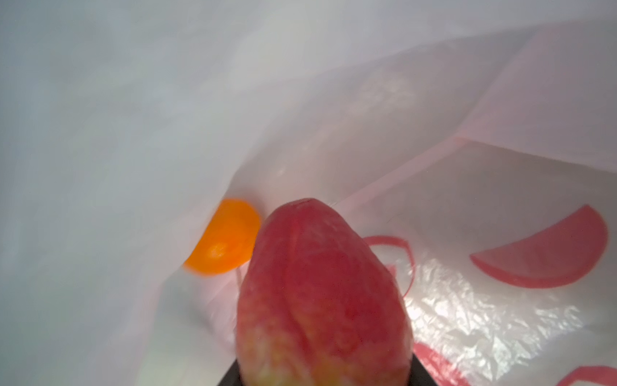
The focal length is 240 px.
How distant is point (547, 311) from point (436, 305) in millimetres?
58

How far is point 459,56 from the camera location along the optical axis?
0.167m

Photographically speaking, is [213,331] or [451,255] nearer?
[451,255]

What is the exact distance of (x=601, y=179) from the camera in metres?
0.129

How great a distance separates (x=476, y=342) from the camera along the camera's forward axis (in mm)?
143

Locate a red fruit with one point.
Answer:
(322, 305)

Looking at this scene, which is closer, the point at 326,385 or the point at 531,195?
the point at 326,385

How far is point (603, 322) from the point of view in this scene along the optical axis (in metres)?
0.121

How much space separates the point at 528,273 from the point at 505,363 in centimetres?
5.2

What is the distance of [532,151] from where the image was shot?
14.4 centimetres

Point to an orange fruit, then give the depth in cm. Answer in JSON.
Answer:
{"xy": [224, 237], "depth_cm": 19.0}

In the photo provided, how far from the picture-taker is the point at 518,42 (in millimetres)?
154

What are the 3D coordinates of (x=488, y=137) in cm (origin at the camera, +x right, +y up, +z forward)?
(11.5, 3.3, 15.4)

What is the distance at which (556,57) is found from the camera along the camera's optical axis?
14.5cm

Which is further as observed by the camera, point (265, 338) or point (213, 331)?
point (213, 331)

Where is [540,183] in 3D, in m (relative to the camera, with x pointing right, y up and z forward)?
(0.138, 0.005, 0.140)

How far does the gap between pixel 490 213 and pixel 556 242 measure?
3.5 cm

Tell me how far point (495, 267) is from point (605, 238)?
0.178 ft

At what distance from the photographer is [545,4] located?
0.151 metres
